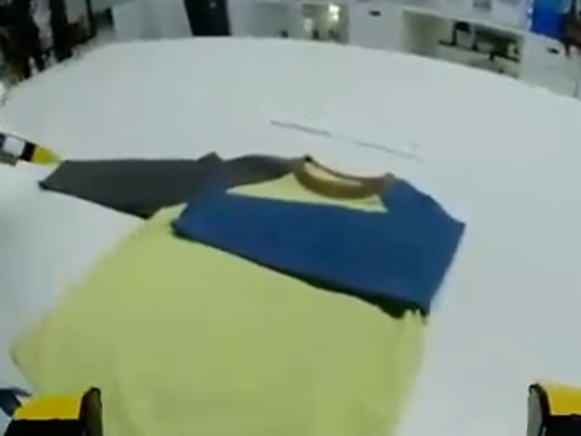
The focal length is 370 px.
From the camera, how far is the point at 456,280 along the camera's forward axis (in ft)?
1.08

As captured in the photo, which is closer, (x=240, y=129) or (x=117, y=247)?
(x=117, y=247)

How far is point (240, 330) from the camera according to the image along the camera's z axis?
0.30 meters

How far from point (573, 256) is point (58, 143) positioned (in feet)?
3.06

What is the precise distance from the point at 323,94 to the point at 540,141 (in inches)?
17.35

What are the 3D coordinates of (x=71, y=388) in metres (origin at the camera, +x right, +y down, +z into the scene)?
(-0.198, 0.149, 0.261)

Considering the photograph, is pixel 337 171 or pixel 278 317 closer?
pixel 278 317

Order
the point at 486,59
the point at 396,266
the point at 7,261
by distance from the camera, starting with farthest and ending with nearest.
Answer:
the point at 486,59 > the point at 7,261 > the point at 396,266

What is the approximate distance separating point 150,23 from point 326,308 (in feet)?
7.55

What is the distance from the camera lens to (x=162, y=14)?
1994mm

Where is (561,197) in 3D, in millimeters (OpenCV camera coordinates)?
(385, -33, 422)

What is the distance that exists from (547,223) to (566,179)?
0.477ft

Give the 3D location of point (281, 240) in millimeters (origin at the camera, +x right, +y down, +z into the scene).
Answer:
(-9, 24, 389)

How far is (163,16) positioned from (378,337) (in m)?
2.38

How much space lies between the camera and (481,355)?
26.3 cm

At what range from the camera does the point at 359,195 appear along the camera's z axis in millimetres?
440

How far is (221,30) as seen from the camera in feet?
8.65

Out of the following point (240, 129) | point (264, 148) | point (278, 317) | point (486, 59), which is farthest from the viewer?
point (486, 59)

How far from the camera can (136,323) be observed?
31.5 centimetres

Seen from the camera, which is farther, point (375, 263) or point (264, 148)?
point (264, 148)

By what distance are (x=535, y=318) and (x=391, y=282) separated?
14.9 cm

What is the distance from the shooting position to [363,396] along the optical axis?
0.810 ft

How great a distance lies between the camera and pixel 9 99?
117.7cm
